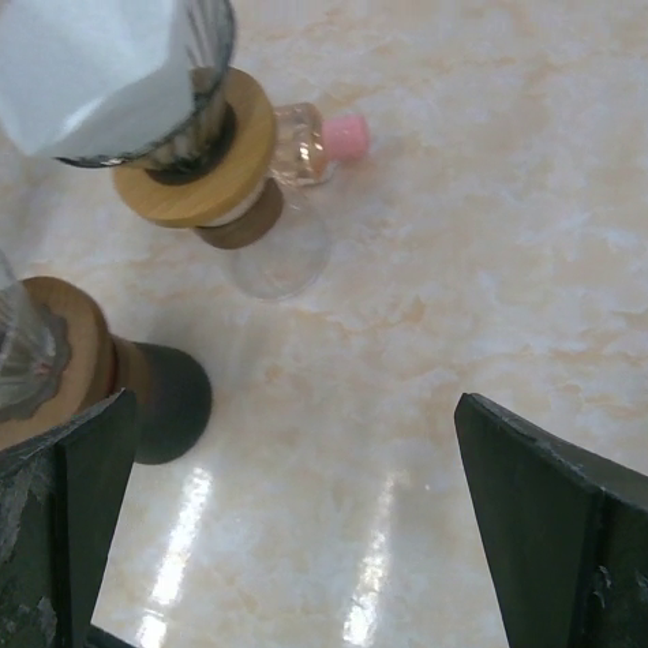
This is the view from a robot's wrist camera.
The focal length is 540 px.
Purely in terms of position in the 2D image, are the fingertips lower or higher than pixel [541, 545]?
higher

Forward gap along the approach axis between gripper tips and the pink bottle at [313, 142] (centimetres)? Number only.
28.2

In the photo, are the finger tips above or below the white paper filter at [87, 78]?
below

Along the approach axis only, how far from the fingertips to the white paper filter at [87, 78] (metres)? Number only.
0.131

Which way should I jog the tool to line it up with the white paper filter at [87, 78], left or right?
left

